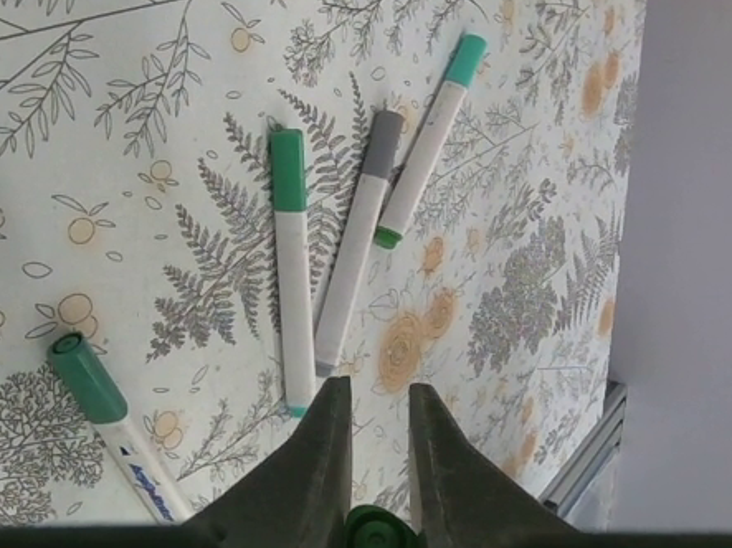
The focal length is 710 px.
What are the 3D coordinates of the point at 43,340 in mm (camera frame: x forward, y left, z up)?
(215, 96, -20)

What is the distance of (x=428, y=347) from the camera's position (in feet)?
1.335

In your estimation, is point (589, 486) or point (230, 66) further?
point (589, 486)

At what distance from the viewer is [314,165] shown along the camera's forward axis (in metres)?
0.298

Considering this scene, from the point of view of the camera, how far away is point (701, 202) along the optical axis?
675 mm

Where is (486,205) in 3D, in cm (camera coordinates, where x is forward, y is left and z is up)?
(43.2, -7.4, 4.1)

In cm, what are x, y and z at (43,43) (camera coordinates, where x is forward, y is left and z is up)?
(19.9, 8.8, 6.3)

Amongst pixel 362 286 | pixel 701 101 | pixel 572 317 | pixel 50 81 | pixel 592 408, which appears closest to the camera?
pixel 50 81

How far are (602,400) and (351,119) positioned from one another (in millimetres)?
524

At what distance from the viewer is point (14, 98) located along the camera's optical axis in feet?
0.641

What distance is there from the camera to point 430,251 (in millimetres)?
389

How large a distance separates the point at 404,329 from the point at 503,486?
0.963 feet

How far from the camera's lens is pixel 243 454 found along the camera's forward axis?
29.6cm

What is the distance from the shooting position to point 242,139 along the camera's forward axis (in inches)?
10.37

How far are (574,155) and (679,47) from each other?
0.209 meters

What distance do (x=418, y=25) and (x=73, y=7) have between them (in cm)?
17.7

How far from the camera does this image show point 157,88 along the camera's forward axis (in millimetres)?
231

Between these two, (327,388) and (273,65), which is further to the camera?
(273,65)

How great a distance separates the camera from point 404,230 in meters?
0.344

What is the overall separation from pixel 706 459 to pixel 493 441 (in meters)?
0.387

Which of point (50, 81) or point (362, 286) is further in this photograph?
point (362, 286)

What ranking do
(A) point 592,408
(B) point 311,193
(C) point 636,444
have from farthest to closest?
1. (C) point 636,444
2. (A) point 592,408
3. (B) point 311,193

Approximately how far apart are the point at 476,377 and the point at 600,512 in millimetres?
453
